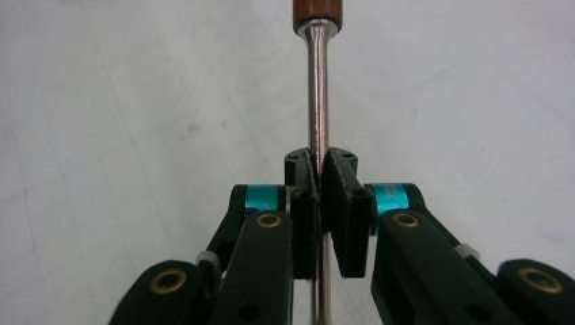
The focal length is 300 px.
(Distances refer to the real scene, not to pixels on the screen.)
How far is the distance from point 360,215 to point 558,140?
0.613ft

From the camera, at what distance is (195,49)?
0.781ft

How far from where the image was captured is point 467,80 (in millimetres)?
209

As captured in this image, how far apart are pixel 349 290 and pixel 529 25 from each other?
249mm

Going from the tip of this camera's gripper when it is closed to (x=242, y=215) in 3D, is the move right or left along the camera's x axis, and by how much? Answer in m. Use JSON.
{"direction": "left", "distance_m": 0.022}

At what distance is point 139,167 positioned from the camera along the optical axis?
19.2cm

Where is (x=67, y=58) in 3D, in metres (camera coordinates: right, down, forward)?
(-0.182, -0.086, 0.242)

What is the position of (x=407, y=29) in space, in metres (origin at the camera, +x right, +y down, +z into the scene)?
(0.097, -0.107, 0.236)

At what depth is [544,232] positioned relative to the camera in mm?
160

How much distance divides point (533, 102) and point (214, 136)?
0.713ft

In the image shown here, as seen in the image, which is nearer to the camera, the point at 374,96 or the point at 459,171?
the point at 459,171

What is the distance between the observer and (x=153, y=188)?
184mm

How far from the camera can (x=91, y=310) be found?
6.09 inches

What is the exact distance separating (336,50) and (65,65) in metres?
0.22

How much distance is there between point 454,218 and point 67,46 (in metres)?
0.32

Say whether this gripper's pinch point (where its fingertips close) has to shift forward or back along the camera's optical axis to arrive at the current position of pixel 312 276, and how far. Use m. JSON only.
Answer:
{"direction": "back", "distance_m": 0.028}

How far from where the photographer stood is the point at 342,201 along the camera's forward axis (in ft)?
0.27

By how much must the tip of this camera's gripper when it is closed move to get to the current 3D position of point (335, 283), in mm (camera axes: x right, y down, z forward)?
(16, 56, 39)

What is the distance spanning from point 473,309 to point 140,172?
19.0 cm

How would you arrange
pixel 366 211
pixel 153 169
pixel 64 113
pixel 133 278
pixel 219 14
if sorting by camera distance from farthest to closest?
pixel 219 14 > pixel 64 113 > pixel 153 169 > pixel 133 278 > pixel 366 211

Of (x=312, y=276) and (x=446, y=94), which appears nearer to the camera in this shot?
(x=312, y=276)

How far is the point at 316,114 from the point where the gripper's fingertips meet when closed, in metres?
0.03

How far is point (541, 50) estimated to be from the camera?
21.8cm

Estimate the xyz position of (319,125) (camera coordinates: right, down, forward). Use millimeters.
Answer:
(12, -14, 114)

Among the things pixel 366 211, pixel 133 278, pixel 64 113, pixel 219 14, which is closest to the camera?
pixel 366 211

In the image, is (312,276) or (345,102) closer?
(312,276)

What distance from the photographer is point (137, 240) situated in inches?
6.70
